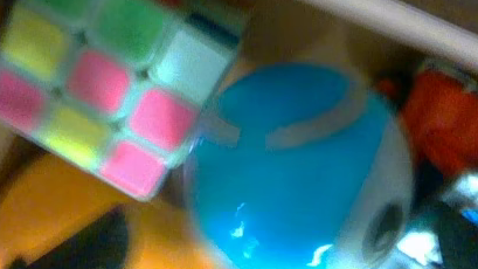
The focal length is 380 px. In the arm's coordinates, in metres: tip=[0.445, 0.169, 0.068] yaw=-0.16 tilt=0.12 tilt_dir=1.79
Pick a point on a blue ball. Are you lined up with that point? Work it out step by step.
Blue ball: pixel (299, 167)
Spot straight below the gripper: (270, 223)
Gap right in the image ≈ 0.006 m
Gap up in the image ≈ 0.017 m
Image right, in the arm's axes = (cos(yaw), sin(yaw)) = (cos(-0.16), sin(-0.16)) = (0.987, -0.159)
Image up, in the arm's axes = (-sin(yaw), cos(yaw)) = (0.159, 0.987)
Move = gap right * image right + gap up * image up = 0.006 * (0.987, -0.159) + 0.017 * (0.159, 0.987) = (0.009, 0.016) m
Goal = tip + move = (0.445, 0.169) + (0.009, 0.016) = (0.454, 0.185) m
Distance to move = sqrt(0.009^2 + 0.016^2) = 0.018 m
Lined up (within 0.02 m)? 0.018 < 0.02, so yes
